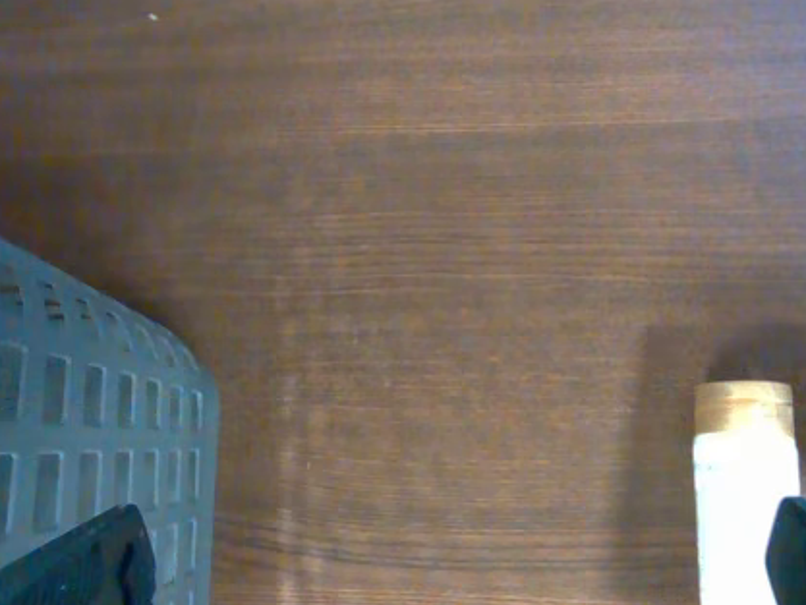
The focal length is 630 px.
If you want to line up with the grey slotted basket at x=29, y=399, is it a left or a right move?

Left, no doubt.

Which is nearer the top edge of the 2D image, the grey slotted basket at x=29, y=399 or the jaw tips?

The grey slotted basket at x=29, y=399 is closer to the top edge than the jaw tips.

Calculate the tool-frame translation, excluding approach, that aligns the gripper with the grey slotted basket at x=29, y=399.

Move the gripper 151 millimetres left and 50 millimetres down.

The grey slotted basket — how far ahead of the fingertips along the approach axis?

About 111 millimetres.

